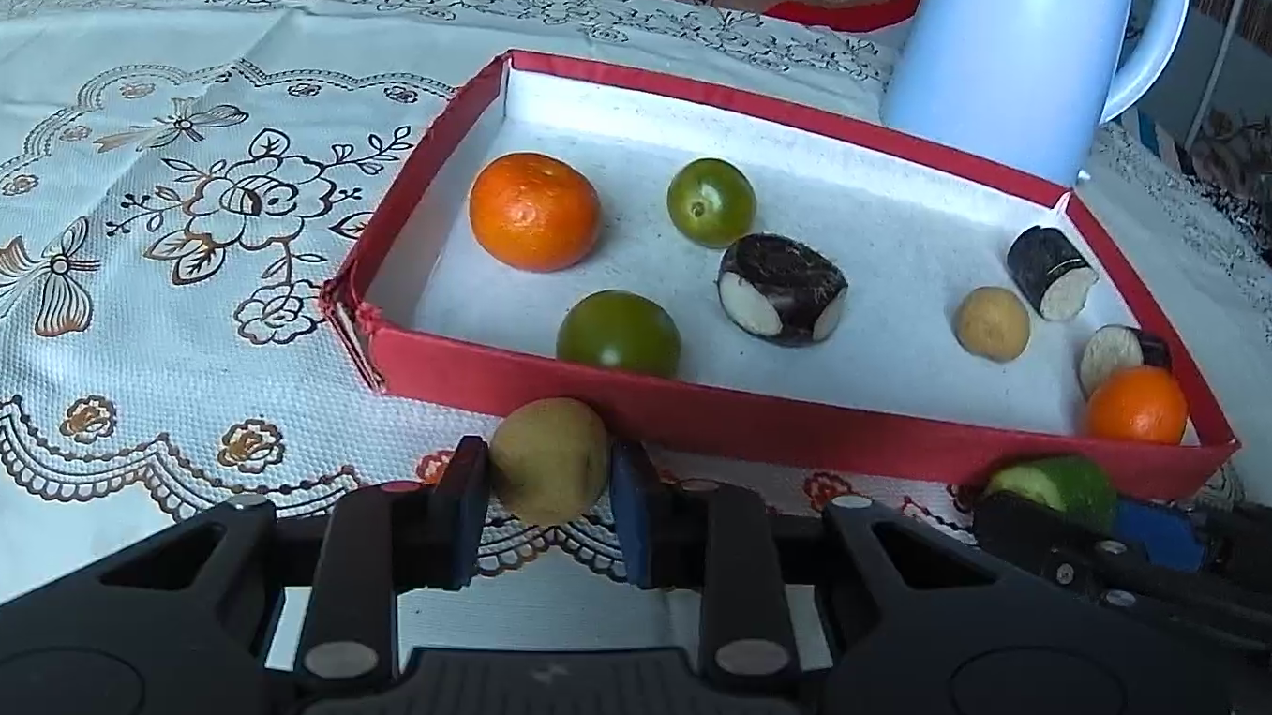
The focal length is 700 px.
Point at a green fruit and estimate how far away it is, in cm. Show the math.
Pixel: (610, 327)
Edge pixels: (562, 321), (680, 339)
Size in pixels = sqrt((680 - 562)**2 + (339 - 321)**2) = 119 px
Actual size ~ 3.2 cm
Depth = focal length * actual size / size in pixels = 700 * 3.2 / 119 = 18.8 cm
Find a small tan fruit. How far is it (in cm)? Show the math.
Pixel: (547, 450)
Edge pixels: (545, 399), (554, 524)
Size in pixels = sqrt((554 - 545)**2 + (524 - 399)**2) = 125 px
Actual size ~ 2.7 cm
Depth = focal length * actual size / size in pixels = 700 * 2.7 / 125 = 15.1 cm
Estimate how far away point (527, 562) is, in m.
0.154
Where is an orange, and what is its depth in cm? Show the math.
Pixel: (532, 209)
Edge pixels: (469, 212), (599, 212)
Size in pixels = 599 - 469 = 130 px
Actual size ~ 4.2 cm
Depth = focal length * actual size / size in pixels = 700 * 4.2 / 130 = 22.6 cm
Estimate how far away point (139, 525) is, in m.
0.140
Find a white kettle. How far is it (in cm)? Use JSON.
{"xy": [1016, 36], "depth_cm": 31.9}
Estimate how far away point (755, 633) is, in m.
0.065
